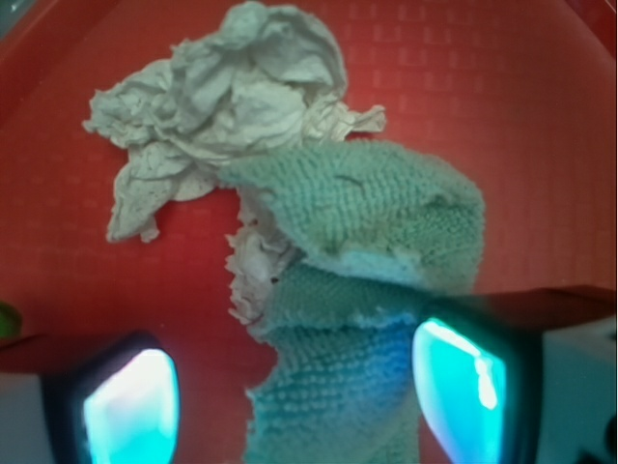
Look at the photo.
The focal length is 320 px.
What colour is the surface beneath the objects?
The surface is red.
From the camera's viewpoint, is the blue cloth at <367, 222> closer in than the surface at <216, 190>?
Yes
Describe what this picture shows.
A crumpled whitish tissue and a folded teal-green cloth lie on a red textured surface, with the glowing tips of a gripper visible at the bottom corners.
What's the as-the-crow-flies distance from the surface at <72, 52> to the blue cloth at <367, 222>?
12.4 centimeters
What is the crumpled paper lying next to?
A piece of textured cloth
